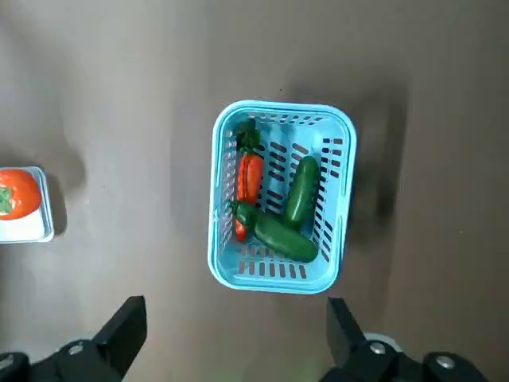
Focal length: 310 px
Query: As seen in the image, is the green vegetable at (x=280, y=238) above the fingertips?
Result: yes
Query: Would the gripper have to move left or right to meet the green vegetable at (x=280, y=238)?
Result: right
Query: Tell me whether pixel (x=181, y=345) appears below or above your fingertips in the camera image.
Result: below
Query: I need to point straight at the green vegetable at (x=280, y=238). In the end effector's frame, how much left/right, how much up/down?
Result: 4.9 cm to the right, then 6.6 cm down
